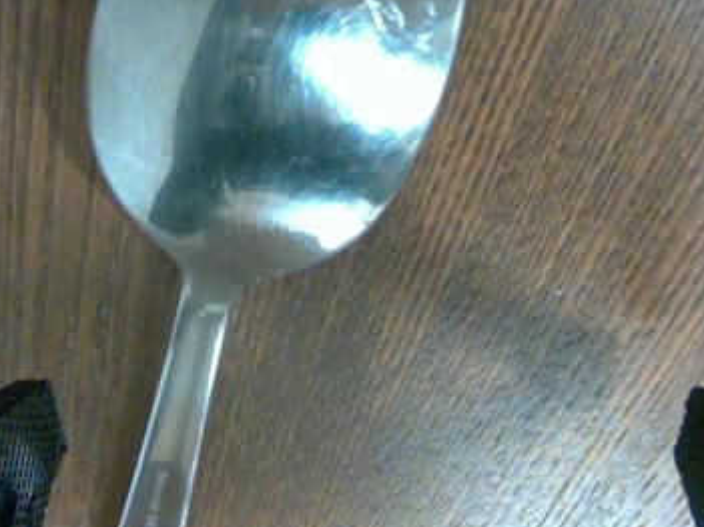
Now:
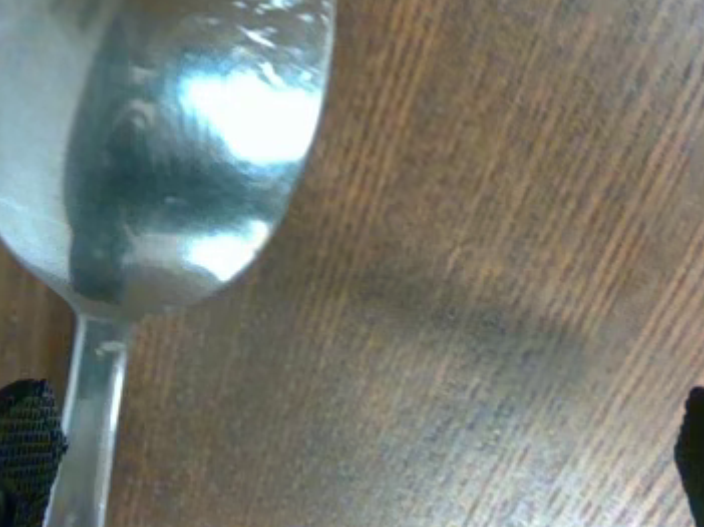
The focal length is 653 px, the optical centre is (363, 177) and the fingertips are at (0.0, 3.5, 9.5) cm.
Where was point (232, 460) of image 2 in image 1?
[319, 426]
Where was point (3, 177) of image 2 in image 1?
[121, 130]
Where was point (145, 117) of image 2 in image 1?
[264, 75]
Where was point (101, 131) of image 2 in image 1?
[219, 88]
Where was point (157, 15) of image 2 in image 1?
out of view
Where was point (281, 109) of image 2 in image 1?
[407, 73]
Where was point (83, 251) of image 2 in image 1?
[198, 208]
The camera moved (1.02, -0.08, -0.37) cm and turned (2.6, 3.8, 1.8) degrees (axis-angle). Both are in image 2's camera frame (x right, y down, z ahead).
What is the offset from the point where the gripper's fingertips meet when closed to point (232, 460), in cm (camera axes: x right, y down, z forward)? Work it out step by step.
In image 1: (319, 426)
Lens distortion: small
Without the rotation = (319, 426) rotated by (-2.6, -3.8, -1.8) degrees = (283, 464)
Parallax in x = 283 - 232 = 51 px
Pixels from centre = 283 - 363 = -80 px
Depth = (focal length * move right - pixels from centre * move ahead) / parallax = (653 * 1.02 - (-80) * (-0.37)) / 51 = (666.06 - 29.6) / 51 = 636.46 / 51 = 12.5 cm
Right of the camera = (x - centre x) * depth / focal length = (232 - 363) * 12.5 / 653 = -2.5 cm
Down from the camera = (y - centre y) * depth / focal length = (460 - 177) * 12.5 / 653 = 5.4 cm
From the fingertips = (right, down, depth) - fingertips = (-2.5, 5.4, 12.5) - (0.0, 3.5, 9.5) = (-2.5, 1.9, 3.0) cm
Would closing now pinch that exact spot? no
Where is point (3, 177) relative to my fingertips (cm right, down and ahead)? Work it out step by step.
In image 1: (121, 130)
Lens distortion: small
Without the rotation = (121, 130) rotated by (-2.6, -3.8, -1.8) degrees = (70, 167)
Parallax in x = 70 - 3 = 67 px
Pixels from centre = 70 - 363 = -293 px
Depth = (focal length * move right - pixels from centre * move ahead) / parallax = (653 * 1.02 - (-293) * (-0.37)) / 67 = (666.06 - 108.41) / 67 = 557.65 / 67 = 8.3 cm
Right of the camera = (x - centre x) * depth / focal length = (3 - 363) * 8.3 / 653 = -4.6 cm
Down from the camera = (y - centre y) * depth / focal length = (177 - 177) * 8.3 / 653 = 0.0 cm
From the fingertips = (right, down, depth) - fingertips = (-4.6, 0.0, 8.3) - (0.0, 3.5, 9.5) = (-4.6, -3.5, -1.2) cm
Would closing now pinch that exact spot? no
